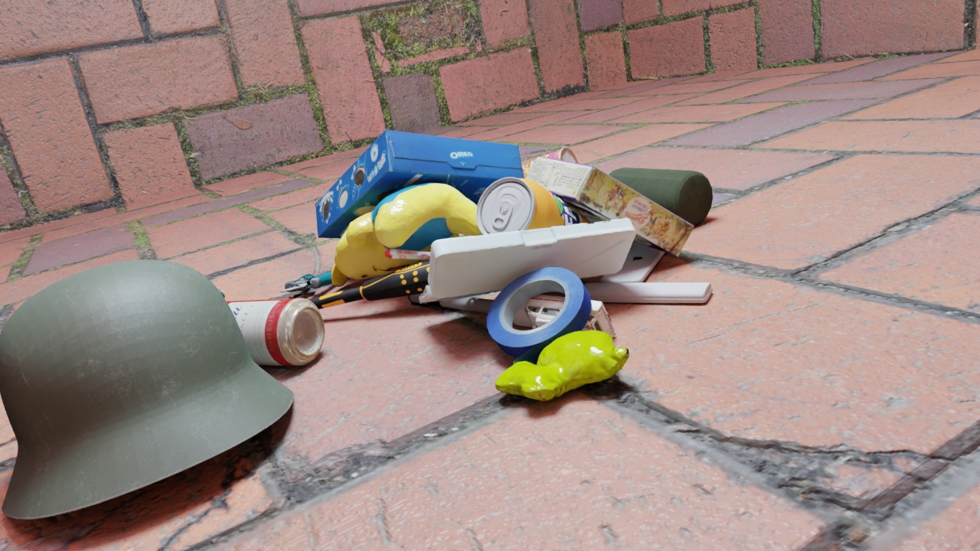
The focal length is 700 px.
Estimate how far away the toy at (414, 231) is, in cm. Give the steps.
Edge pixels: (331, 271), (476, 207)
True size ≈ 19.6 cm
Size in pixels = √((476 − 331)² + (271 − 207)²) = 158 px
Distance = focal length × true size / size in pixels = 700 × 19.6 / 158 = 86.8 cm
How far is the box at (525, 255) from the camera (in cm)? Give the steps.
Edge pixels: (428, 272), (633, 240)
True size ≈ 20.4 cm
Size in pixels = √((633 − 428)² + (272 − 240)²) = 207 px
Distance = focal length × true size / size in pixels = 700 × 20.4 / 207 = 69.0 cm
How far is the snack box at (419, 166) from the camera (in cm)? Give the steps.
Edge pixels: (315, 203), (519, 150)
True size ≈ 28.1 cm
Size in pixels = √((519 − 315)² + (203 − 150)²) = 211 px
Distance = focal length × true size / size in pixels = 700 × 28.1 / 211 = 93.2 cm
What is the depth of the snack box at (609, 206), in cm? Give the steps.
Edge pixels: (534, 160), (688, 238)
True size ≈ 19.5 cm
Size in pixels = √((688 − 534)² + (238 − 160)²) = 173 px
Distance = focal length × true size / size in pixels = 700 × 19.5 / 173 = 78.9 cm
